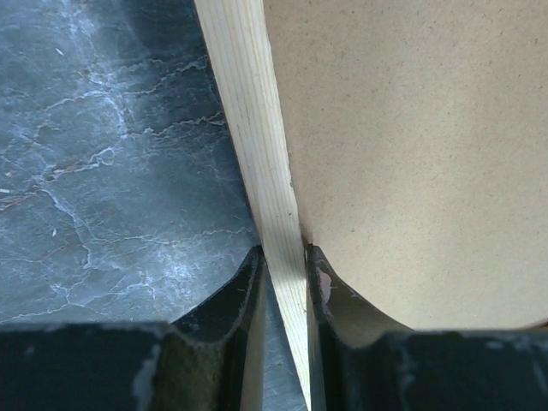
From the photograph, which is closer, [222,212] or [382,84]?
[382,84]

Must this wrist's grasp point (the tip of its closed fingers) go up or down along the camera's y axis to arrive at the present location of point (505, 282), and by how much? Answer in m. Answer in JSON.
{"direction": "down", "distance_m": 0.030}

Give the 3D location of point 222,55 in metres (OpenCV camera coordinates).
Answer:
(-0.014, -0.040, 0.098)

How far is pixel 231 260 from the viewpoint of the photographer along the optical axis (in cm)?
16.6

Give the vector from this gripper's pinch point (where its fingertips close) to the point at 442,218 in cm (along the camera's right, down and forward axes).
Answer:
(7.5, -1.3, 2.3)

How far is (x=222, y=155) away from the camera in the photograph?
0.131 metres

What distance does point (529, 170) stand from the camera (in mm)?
167

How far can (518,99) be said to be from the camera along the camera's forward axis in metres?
0.141

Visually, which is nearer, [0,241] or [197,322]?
[197,322]

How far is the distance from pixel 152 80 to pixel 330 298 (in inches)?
3.14

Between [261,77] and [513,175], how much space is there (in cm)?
13.2

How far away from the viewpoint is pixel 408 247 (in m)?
0.178

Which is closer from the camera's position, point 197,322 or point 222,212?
point 197,322

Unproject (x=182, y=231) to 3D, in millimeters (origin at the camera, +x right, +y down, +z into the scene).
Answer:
(-36, 10, 149)

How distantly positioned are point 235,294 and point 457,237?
0.137 metres

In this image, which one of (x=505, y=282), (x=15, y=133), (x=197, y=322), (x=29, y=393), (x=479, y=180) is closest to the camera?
(x=29, y=393)

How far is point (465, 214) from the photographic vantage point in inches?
6.86

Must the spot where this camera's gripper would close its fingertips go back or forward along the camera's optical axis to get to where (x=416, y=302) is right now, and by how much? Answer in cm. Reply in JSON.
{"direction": "forward", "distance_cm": 6.2}

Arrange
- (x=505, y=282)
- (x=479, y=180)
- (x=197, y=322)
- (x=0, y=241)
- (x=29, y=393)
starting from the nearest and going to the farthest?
1. (x=29, y=393)
2. (x=197, y=322)
3. (x=0, y=241)
4. (x=479, y=180)
5. (x=505, y=282)

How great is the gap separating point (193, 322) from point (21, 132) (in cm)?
8.1

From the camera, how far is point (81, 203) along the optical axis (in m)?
0.131

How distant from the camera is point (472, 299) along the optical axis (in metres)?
0.226

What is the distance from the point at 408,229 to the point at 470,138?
0.158 ft

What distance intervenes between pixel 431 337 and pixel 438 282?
0.193m

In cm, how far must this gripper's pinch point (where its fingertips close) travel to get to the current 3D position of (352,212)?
3.3

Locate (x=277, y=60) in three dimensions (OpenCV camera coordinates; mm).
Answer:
(1, -43, 110)

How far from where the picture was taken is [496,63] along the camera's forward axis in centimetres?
12.8
